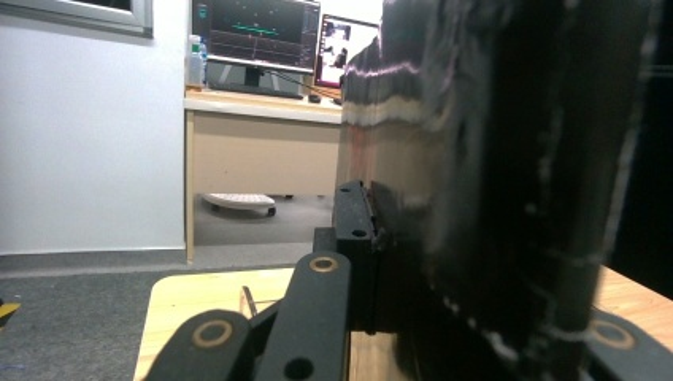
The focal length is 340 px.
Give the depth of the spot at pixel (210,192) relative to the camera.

approx. 4.8 feet

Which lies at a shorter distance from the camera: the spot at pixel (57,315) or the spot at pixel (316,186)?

the spot at pixel (57,315)

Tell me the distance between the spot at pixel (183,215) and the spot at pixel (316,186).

approx. 1.9 feet

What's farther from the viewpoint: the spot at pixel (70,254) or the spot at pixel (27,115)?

the spot at pixel (70,254)

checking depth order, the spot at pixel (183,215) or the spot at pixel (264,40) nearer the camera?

the spot at pixel (183,215)

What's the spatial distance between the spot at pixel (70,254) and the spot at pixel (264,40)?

approx. 4.1 feet

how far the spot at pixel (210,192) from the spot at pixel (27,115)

approx. 2.1 feet

